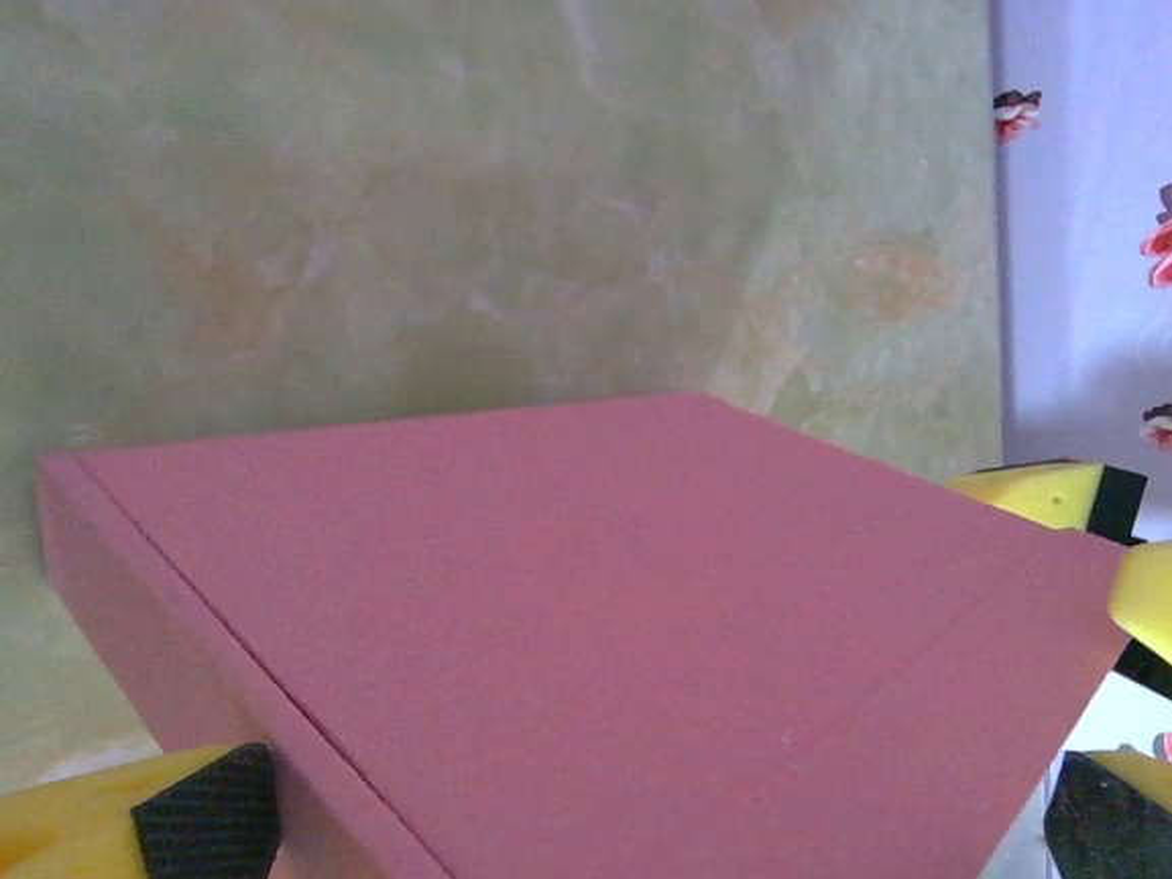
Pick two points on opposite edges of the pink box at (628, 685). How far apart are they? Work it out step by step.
True size ≈ 16.9 cm
Opposite edges: (121, 685), (1097, 685)
Size in the image = 1097 − 121 = 976 px
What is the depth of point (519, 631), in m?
0.12
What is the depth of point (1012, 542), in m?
0.20
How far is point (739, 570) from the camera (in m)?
0.15
